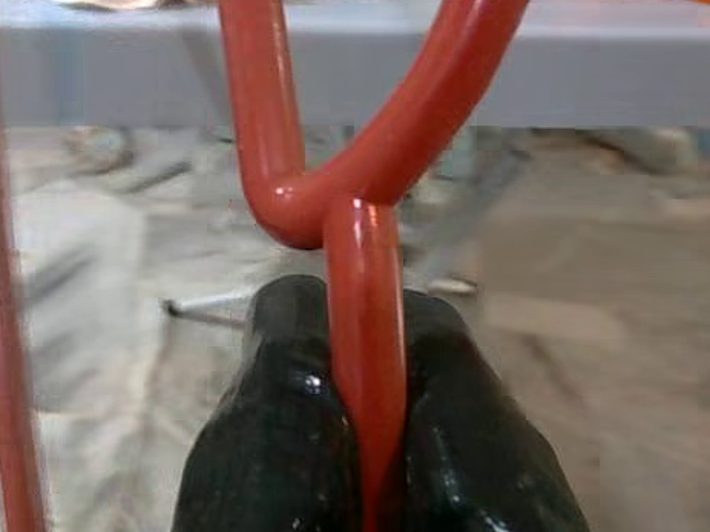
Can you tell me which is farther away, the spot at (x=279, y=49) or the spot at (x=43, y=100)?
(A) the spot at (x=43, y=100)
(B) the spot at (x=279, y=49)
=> A
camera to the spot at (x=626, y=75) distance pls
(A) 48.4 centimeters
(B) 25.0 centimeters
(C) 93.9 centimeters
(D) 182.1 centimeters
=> B
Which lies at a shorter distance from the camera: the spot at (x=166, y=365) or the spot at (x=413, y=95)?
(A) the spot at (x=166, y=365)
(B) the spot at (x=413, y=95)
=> B
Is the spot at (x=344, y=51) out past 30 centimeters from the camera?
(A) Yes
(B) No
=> B
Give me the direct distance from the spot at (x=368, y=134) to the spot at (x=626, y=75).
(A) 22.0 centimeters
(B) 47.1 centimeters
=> A
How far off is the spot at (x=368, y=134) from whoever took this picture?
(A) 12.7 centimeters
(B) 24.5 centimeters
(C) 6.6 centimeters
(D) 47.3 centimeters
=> C
